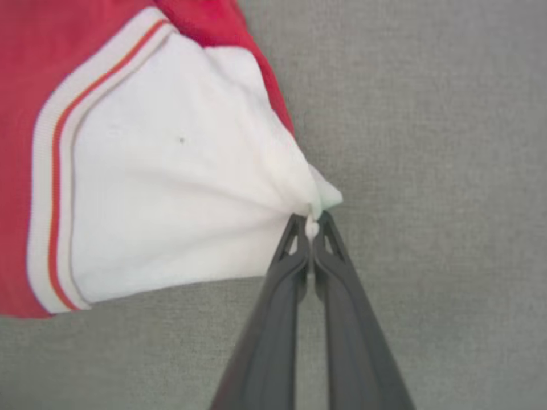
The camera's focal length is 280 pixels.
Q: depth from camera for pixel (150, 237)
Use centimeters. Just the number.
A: 14.4
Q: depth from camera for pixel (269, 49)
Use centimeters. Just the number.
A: 16.2
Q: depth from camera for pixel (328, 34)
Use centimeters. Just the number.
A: 16.3
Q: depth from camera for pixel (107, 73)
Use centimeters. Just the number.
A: 14.6
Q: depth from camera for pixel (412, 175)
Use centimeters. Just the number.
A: 15.6
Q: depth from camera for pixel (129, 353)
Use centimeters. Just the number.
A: 16.9
